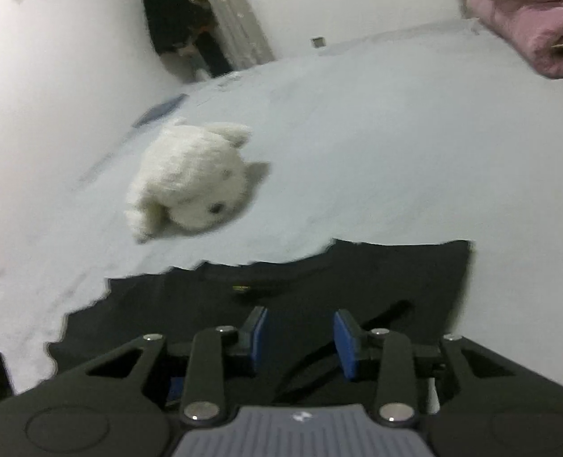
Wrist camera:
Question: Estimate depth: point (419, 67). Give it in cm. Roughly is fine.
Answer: Depth: 59 cm.

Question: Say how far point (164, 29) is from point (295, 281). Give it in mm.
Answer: About 2245 mm.

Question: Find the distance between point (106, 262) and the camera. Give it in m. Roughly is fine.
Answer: Point (106, 262) sits about 0.48 m away.

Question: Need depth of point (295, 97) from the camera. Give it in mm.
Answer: Point (295, 97) sits about 704 mm away.

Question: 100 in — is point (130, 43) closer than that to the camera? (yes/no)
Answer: yes

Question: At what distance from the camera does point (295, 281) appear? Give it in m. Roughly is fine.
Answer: Looks like 0.29 m.

